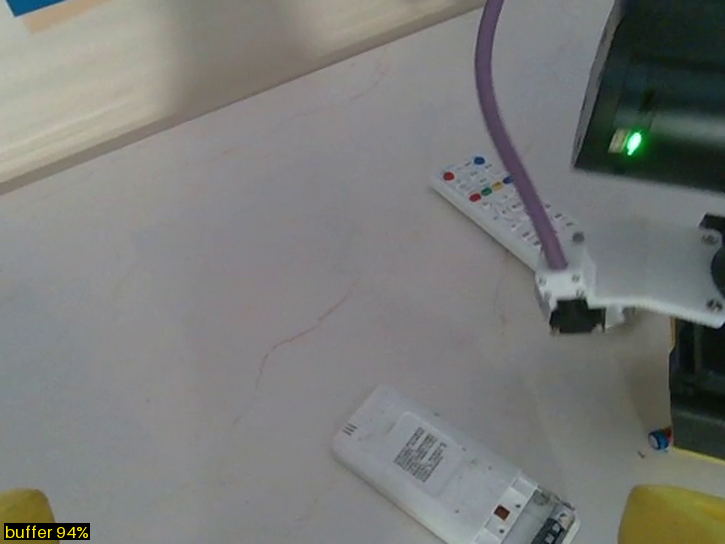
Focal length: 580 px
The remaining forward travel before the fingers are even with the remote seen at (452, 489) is 0.16 m.
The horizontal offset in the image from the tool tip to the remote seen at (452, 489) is 0.06 m to the right.
